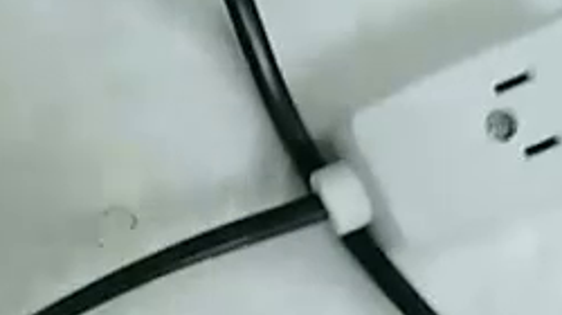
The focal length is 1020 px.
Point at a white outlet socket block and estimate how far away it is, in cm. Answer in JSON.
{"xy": [495, 138], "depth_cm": 17.9}
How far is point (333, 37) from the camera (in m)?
0.194
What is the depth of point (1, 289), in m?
0.189
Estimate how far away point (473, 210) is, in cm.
17.7
